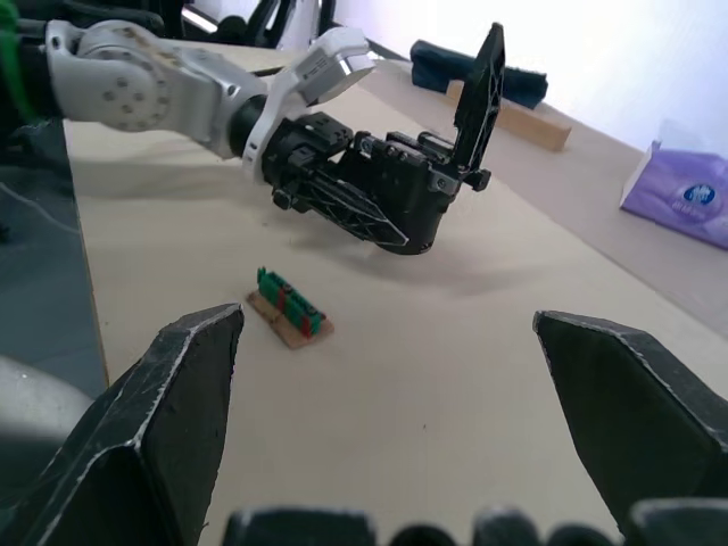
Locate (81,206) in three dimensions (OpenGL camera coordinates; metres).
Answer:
(-0.189, 0.047, -0.291)

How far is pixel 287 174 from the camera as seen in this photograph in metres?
0.287

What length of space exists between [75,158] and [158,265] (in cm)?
15.0

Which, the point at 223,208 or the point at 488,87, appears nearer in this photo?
the point at 488,87

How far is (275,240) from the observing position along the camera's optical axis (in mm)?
306

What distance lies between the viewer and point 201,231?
0.972 feet

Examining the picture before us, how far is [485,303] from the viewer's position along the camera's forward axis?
301mm

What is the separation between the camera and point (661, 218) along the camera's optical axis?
48.7cm

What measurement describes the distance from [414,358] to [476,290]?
0.089 metres

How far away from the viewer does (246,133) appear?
0.982 ft

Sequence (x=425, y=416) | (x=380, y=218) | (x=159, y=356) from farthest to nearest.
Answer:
1. (x=380, y=218)
2. (x=425, y=416)
3. (x=159, y=356)

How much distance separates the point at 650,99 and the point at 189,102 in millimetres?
903

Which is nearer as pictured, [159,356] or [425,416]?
[159,356]

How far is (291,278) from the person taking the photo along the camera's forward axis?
0.911 feet

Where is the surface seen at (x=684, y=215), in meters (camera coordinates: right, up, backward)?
(0.337, 0.067, -0.473)

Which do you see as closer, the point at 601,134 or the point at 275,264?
the point at 275,264

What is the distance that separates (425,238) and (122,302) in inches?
7.16

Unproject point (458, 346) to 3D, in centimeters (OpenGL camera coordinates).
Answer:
(5.3, -4.0, -26.0)

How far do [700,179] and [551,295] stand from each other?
270 mm

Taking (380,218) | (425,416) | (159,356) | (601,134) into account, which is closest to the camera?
(159,356)

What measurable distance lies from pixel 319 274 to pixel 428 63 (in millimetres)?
588

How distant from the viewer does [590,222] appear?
455 millimetres

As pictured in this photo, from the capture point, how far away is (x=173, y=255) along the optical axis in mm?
271
